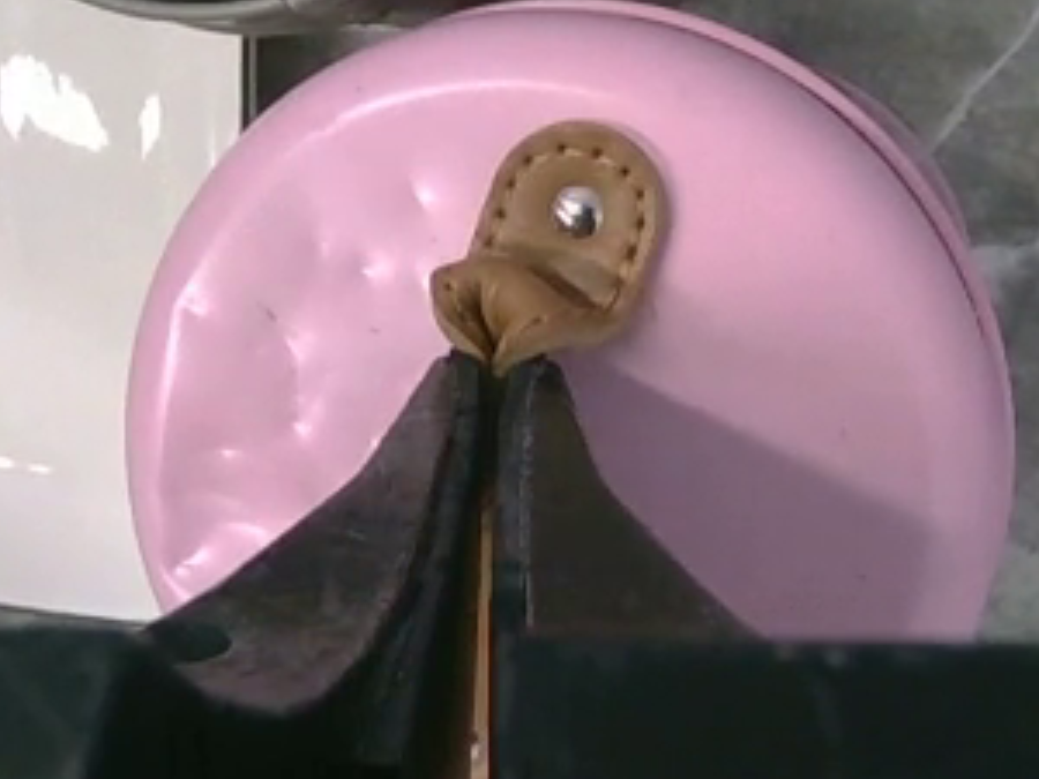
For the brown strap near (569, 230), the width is 2.0 cm.
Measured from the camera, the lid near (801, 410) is 14.7 cm away.
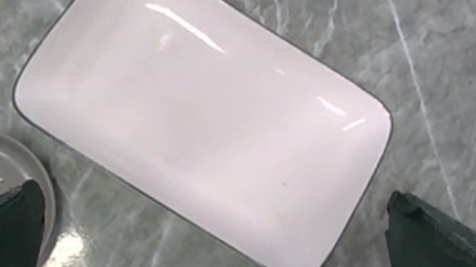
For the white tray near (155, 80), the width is 15.1 cm.
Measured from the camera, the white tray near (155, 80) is 44.6 cm away.
